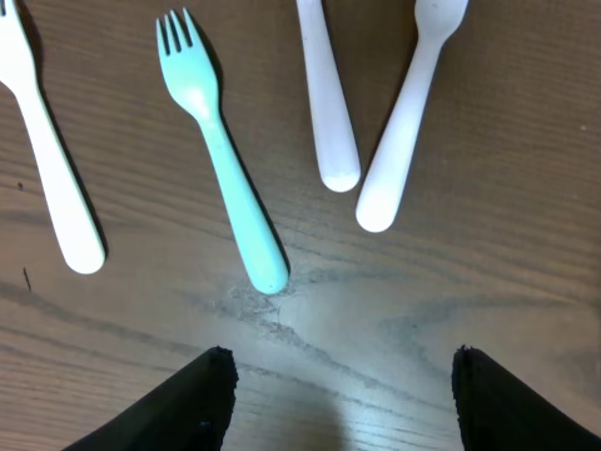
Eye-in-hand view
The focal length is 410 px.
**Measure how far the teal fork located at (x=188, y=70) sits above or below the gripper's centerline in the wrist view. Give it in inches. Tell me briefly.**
Looks like 2.1 in up.

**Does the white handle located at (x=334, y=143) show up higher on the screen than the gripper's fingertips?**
Yes.

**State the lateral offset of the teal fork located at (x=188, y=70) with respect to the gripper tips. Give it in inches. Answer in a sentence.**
My estimate is 3.0 in left.

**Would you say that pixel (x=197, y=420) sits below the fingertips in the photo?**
Yes.

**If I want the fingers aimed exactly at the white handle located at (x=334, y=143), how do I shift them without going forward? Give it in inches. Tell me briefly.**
0.1 in left and 0.7 in up, roughly.

